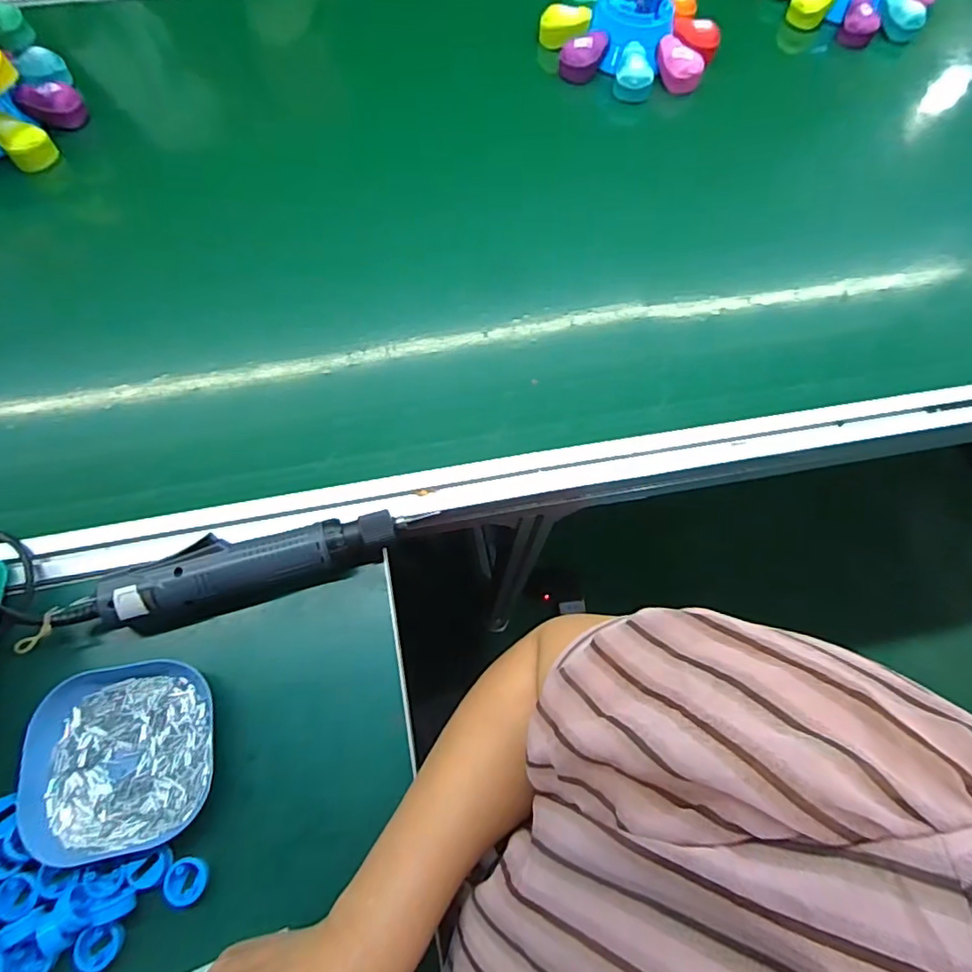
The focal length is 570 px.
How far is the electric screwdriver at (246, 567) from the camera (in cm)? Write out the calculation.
Opposite edges: (50, 624), (396, 522)
True span across the line of sight ≈ 29.0 cm
Span in the image = √((396 − 50)² + (624 − 522)²) = 361 px
Distance = focal length × true span / span in the image = 570 × 29.0 / 361 = 45.8 cm
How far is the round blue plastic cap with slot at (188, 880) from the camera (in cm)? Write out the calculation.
Opposite edges: (186, 857), (186, 908)
True span across the line of sight ≈ 3.5 cm
Span in the image = 908 − 857 = 51 px
Distance = focal length × true span / span in the image = 570 × 3.5 / 51 = 39.1 cm
